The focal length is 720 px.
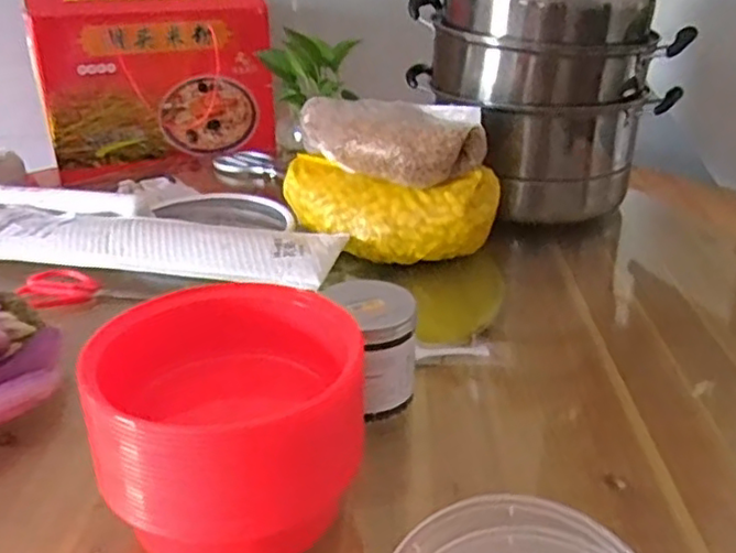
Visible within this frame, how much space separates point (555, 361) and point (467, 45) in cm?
46.0

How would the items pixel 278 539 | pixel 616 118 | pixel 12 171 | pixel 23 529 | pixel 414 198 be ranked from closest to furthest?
pixel 278 539 < pixel 23 529 < pixel 414 198 < pixel 616 118 < pixel 12 171

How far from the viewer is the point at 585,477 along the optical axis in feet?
1.874

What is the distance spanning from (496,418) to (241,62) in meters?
0.874

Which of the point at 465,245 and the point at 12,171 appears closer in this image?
the point at 465,245

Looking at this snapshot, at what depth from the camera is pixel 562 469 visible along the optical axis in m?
0.579

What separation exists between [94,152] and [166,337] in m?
0.859

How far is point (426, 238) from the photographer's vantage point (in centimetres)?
82.0

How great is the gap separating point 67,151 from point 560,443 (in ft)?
3.133

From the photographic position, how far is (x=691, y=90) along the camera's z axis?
1297 mm

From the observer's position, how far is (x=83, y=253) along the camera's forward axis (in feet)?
2.754

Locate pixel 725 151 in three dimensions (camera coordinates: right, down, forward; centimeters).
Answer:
(63.4, -22.1, 127.2)

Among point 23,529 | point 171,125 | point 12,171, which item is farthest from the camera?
point 171,125

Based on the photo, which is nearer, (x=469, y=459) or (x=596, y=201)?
(x=469, y=459)

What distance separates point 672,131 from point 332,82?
68.0 cm

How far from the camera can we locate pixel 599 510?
0.542 meters

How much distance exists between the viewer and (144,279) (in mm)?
813

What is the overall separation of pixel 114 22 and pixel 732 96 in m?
1.036

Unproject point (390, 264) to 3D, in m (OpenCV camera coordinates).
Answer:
(0.026, -0.014, 0.857)

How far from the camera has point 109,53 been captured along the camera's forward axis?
117.4cm

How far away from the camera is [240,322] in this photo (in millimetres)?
480

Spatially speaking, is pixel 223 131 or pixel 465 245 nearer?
pixel 465 245

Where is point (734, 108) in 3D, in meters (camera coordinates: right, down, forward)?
(0.629, -0.288, 1.231)
